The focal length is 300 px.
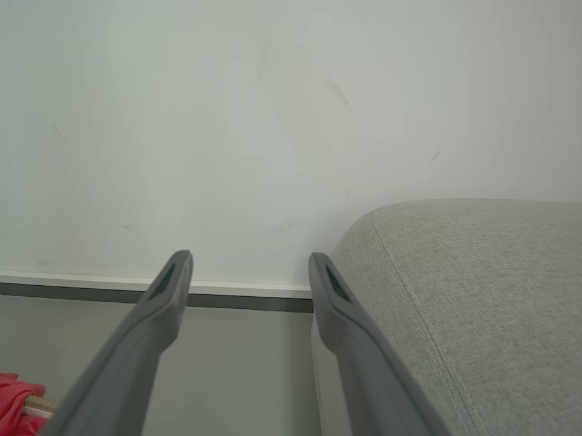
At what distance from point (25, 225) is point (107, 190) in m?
0.204

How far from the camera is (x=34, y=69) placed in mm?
387

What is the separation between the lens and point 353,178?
50.0 cm

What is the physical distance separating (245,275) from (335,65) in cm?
39.5

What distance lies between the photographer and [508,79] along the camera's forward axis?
43.9 centimetres

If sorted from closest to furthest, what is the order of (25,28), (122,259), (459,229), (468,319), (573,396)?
(573,396) < (468,319) < (459,229) < (25,28) < (122,259)

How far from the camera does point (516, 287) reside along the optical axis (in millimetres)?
225

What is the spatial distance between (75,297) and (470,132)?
811 mm

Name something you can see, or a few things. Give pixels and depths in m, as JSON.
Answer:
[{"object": "dark baseboard", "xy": [50, 289], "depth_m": 0.584}]

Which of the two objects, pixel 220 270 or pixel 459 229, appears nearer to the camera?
pixel 459 229

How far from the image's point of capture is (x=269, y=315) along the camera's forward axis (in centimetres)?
62.8

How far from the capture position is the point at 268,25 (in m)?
0.391

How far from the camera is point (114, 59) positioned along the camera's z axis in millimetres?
393

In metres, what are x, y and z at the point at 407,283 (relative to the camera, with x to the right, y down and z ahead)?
(0.097, 0.055, 0.257)

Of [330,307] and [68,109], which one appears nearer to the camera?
[330,307]

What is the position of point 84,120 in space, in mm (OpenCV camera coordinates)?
(-316, -152, 427)

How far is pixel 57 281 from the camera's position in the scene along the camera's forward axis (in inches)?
22.17

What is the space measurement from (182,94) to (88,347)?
0.491m
